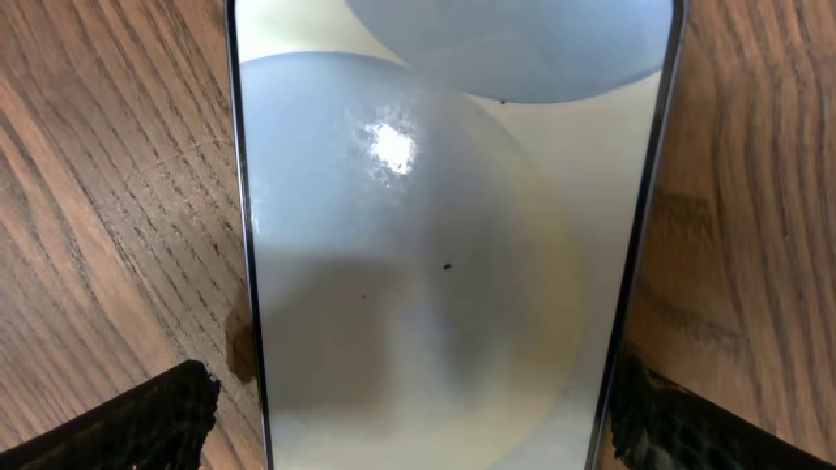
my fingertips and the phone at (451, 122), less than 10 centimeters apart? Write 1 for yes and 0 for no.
1
